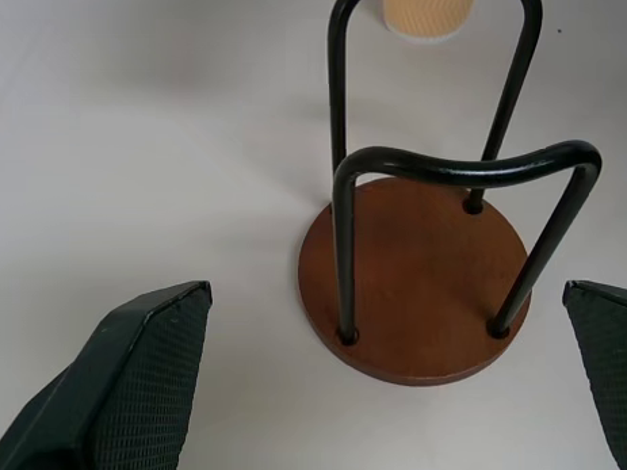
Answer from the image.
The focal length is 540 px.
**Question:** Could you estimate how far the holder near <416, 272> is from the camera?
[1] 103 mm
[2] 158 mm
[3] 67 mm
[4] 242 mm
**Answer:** [4] 242 mm

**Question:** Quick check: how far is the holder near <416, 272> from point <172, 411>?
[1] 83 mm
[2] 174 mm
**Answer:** [2] 174 mm

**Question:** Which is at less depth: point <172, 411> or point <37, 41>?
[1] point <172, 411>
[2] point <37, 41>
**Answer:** [1] point <172, 411>

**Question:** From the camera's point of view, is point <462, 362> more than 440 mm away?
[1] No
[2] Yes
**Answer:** [1] No

